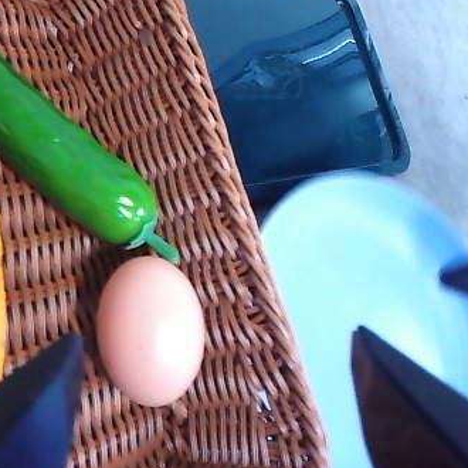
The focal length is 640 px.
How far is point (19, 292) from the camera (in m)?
0.259
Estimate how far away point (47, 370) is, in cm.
10.6
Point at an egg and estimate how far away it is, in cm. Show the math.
Location: (149, 325)
Opposite edges: (151, 257), (151, 406)
Apparent span = 406 − 257 = 149 px
True span ≈ 5.9 cm
Depth = focal length × true span / apparent span = 640 × 5.9 / 149 = 25.3 cm
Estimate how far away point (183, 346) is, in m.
0.254
